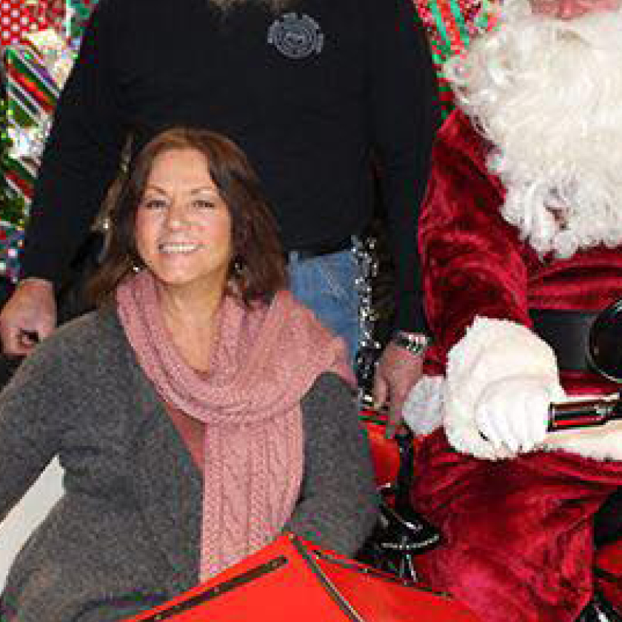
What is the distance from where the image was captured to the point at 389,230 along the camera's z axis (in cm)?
420

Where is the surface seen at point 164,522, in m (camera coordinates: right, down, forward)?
(-0.24, 0.35, 2.78)

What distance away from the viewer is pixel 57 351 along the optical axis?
2.76m

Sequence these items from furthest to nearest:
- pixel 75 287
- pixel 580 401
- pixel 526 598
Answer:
pixel 75 287 > pixel 526 598 > pixel 580 401

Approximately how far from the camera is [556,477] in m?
2.89

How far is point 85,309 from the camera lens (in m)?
5.17

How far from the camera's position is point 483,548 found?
2.77m

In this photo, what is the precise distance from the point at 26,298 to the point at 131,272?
916 millimetres

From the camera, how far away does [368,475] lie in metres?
2.83

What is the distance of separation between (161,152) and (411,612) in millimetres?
970

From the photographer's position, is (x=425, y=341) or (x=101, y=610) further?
(x=425, y=341)

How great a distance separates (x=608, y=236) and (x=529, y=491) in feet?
1.70

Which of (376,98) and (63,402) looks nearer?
(63,402)

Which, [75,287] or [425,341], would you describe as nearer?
[425,341]

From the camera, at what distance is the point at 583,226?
3.03 m

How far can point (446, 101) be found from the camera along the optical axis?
22.5 ft

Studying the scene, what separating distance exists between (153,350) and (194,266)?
0.15 meters

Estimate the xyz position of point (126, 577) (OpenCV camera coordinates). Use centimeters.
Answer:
(-30, 43, 275)

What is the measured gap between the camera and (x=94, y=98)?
404 centimetres

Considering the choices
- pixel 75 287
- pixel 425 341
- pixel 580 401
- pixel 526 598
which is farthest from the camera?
pixel 75 287

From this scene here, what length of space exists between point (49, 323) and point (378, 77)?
95 centimetres

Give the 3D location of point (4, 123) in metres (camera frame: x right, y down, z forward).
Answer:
(-1.24, -0.76, 6.89)

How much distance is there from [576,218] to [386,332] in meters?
2.29
